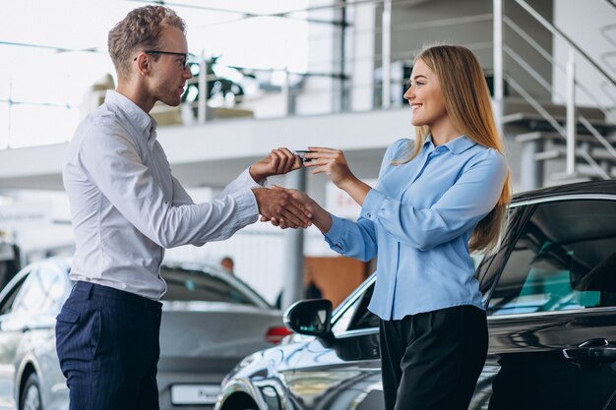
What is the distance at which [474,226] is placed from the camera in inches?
164

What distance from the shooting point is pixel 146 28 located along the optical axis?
4.42 meters

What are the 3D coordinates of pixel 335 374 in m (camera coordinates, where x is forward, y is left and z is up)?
(5.43, -0.10, -0.60)

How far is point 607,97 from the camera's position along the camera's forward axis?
1760 centimetres

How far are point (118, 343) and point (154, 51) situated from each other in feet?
2.88

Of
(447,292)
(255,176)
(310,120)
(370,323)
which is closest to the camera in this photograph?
(447,292)

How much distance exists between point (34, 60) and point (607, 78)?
33.4 feet

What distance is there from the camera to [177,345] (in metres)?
9.57

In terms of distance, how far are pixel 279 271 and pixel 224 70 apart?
7.95 m

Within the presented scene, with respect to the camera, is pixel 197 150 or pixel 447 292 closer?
pixel 447 292

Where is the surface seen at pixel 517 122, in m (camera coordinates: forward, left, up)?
(13.10, -1.80, 0.71)

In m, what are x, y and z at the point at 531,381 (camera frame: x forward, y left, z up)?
(4.25, -0.62, -0.49)

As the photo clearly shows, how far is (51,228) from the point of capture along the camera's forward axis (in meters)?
29.1

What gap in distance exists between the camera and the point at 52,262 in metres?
10.8

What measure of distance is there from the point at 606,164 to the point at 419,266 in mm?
9599

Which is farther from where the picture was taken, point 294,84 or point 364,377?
point 294,84

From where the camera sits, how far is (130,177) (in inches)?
161

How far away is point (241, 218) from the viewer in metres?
4.26

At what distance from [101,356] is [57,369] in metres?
5.74

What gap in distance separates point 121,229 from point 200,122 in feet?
42.9

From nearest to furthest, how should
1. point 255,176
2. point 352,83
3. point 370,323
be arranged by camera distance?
point 255,176 → point 370,323 → point 352,83

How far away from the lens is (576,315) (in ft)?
14.6

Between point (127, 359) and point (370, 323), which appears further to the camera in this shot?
point (370, 323)
